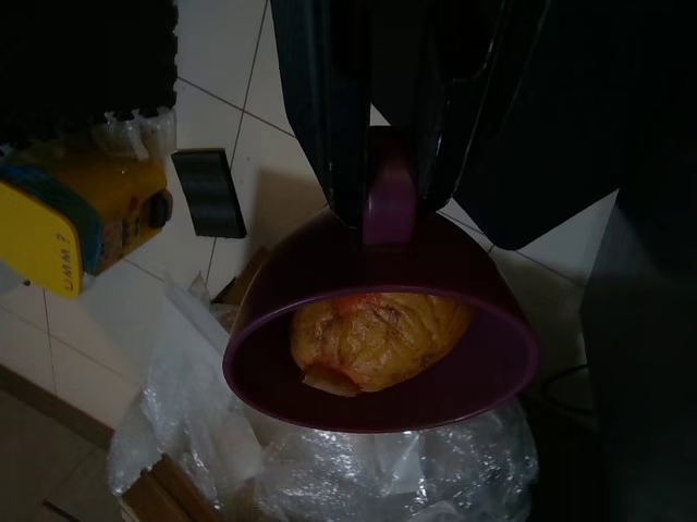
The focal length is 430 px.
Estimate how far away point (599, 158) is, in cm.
69.6
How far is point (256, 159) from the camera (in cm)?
94.3
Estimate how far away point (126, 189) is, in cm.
98.6
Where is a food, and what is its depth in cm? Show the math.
Position in the image: (368, 342)
Edge pixels: (293, 356), (469, 324)
Size in pixels = √((469 − 293)² + (356 − 324)²) = 179 px
True size ≈ 6.6 cm
Distance from the camera = focal length × true size ÷ size in pixels = 430 × 6.6 ÷ 179 = 15.9 cm
